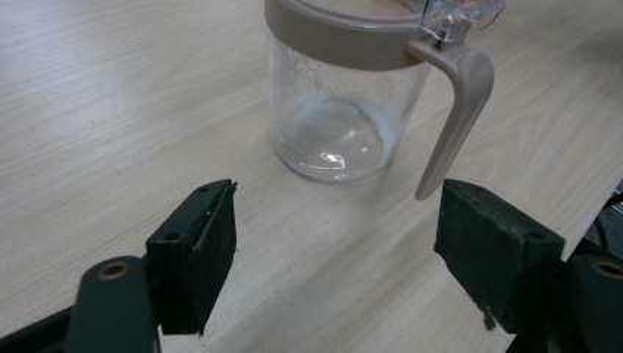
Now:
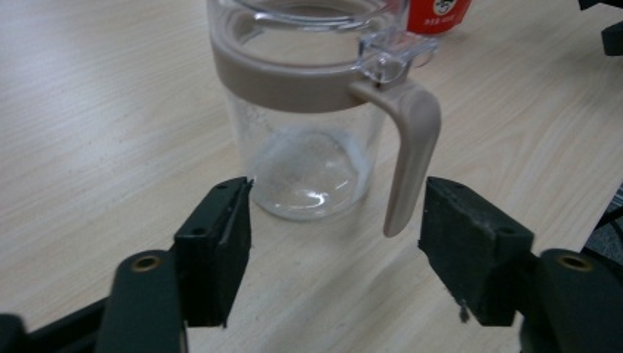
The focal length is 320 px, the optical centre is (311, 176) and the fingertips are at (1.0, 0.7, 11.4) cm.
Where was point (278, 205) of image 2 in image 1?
[305, 165]
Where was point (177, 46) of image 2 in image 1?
[195, 2]
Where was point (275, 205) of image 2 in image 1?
[302, 165]
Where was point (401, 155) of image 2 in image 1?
[451, 115]
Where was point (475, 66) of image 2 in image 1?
[496, 47]
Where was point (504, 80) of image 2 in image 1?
[523, 63]
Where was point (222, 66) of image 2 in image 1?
[273, 12]
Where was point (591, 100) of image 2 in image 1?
[605, 88]
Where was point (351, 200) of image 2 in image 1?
[376, 167]
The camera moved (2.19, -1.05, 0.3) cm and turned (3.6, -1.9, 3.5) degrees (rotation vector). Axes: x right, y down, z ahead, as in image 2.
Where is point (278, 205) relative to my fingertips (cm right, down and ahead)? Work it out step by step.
In image 1: (305, 165)
Lens distortion: small
Without the rotation = (305, 165) rotated by (-3.6, 1.9, -3.5) degrees = (316, 185)
Shift in x = 316 - 278 = 38 px
Pixels from centre = 316 - 311 = 5 px
Depth = (focal length × move right - pixels from centre × move ahead) / shift = (320 × 2.19 - 5 × 0.3) / 38 = (700.8 - 1.5) / 38 = 699.3 / 38 = 18.4 cm
Right of the camera = (x - centre x) × depth / focal length = (278 - 311) × 18.4 / 320 = -1.9 cm
Down from the camera = (y - centre y) × depth / focal length = (205 - 176) × 18.4 / 320 = 1.7 cm
Offset = (right, down, depth) - fingertips = (-1.9, 1.7, 18.4) - (1.0, 0.7, 11.4) = (-2.9, 1.0, 7.0) cm
Between the fingers? no
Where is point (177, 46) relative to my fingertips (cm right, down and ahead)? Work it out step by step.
In image 1: (195, 2)
Lens distortion: small
Without the rotation = (195, 2) rotated by (-3.6, 1.9, -3.5) degrees = (201, 36)
Shift in x = 201 - 177 = 24 px
Pixels from centre = 201 - 311 = -110 px
Depth = (focal length × move right - pixels from centre × move ahead) / shift = (320 × 2.19 - (-110) × 0.3) / 24 = (700.8 - (-33)) / 24 = 733.8 / 24 = 30.6 cm
Right of the camera ≈ -13.0 cm
Down from the camera ≈ -12.6 cm
Offset = (right, down, depth) - fingertips = (-13.0, -12.6, 30.6) - (1.0, 0.7, 11.4) = (-14.0, -13.3, 19.2) cm
Between the fingers? no
